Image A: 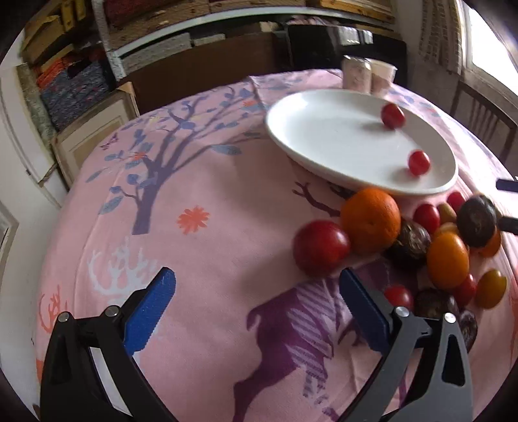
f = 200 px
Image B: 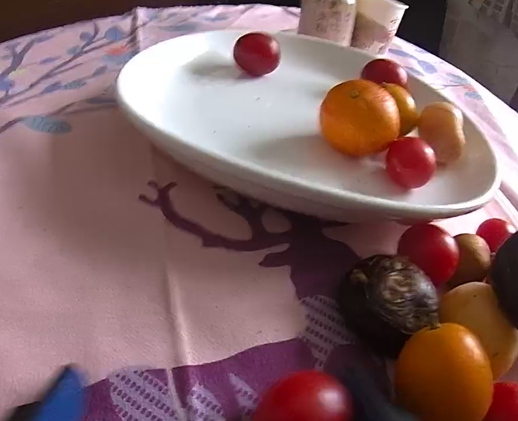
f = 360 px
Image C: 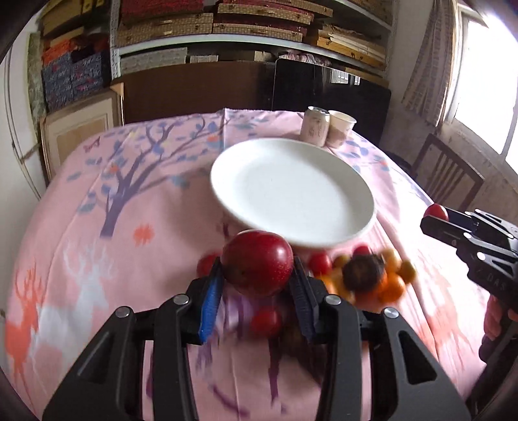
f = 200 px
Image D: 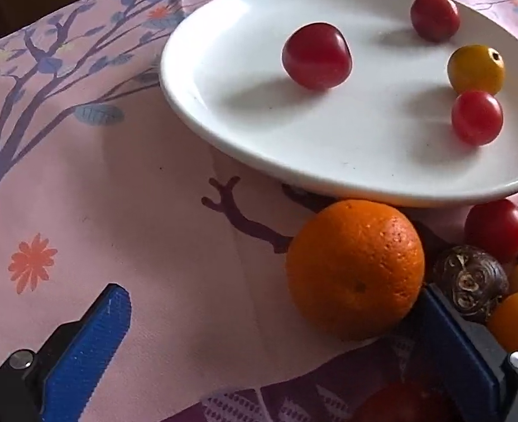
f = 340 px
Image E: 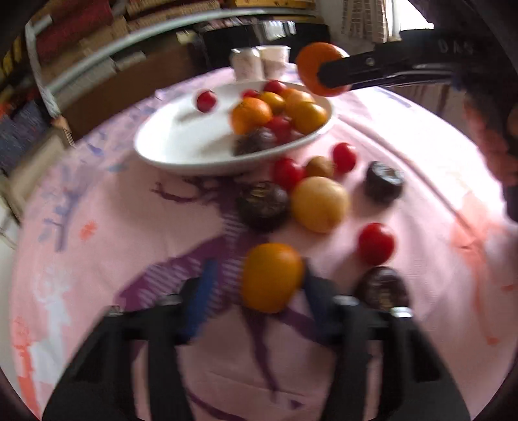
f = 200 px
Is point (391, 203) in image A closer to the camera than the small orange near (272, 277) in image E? no
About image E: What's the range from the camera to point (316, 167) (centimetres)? around 16.1 centimetres
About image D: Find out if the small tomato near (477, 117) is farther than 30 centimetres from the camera no
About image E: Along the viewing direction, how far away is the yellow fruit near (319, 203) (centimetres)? around 12.7 centimetres
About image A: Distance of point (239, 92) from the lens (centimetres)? around 39.3 centimetres
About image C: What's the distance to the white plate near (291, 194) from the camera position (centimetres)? around 30.9 centimetres
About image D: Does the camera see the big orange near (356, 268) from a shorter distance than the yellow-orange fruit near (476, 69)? yes
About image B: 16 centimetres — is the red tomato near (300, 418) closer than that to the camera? yes
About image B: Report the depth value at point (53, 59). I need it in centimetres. around 33.2 centimetres
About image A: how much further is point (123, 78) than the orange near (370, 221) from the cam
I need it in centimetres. around 59.7 centimetres
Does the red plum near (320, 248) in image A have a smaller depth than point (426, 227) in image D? yes
